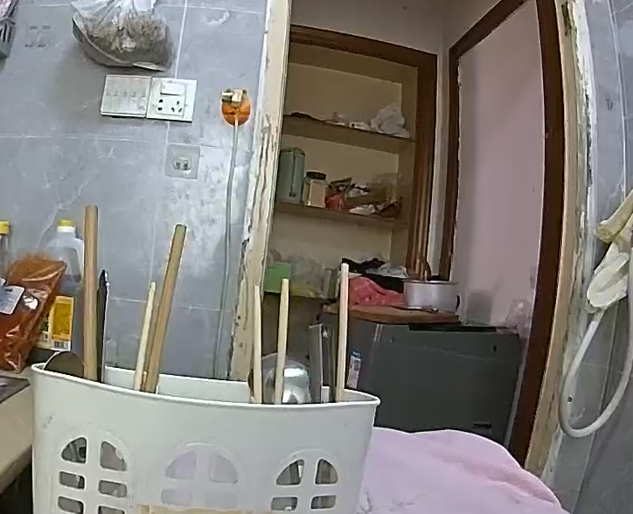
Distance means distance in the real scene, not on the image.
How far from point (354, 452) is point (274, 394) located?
62 mm

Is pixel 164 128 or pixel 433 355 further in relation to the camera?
pixel 433 355

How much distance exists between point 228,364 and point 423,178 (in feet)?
5.315

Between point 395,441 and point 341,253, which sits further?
point 341,253

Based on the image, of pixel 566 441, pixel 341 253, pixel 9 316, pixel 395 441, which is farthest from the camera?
pixel 341 253

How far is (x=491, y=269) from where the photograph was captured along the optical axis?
1840 mm

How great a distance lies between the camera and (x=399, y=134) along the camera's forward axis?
7.863 ft

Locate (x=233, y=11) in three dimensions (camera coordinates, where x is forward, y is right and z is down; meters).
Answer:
(0.994, -0.136, -0.499)

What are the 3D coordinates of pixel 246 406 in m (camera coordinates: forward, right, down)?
(0.240, -0.032, 0.069)

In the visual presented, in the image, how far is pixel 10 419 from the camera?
1.634 feet

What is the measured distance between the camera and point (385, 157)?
2.489m

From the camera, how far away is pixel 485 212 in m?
1.928

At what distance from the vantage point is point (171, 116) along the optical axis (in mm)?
953

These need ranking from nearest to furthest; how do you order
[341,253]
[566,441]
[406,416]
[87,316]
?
1. [87,316]
2. [566,441]
3. [406,416]
4. [341,253]

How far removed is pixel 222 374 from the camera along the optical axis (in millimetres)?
961

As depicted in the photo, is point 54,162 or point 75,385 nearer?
point 75,385

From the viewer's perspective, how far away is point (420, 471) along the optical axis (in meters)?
0.549

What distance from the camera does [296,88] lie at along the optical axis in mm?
2411

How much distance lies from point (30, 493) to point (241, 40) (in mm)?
883

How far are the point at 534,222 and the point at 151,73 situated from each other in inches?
46.67

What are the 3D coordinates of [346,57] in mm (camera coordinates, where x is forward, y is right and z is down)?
(2401, 176, -937)

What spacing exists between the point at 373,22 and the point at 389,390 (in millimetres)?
1749

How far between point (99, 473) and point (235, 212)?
0.776 meters
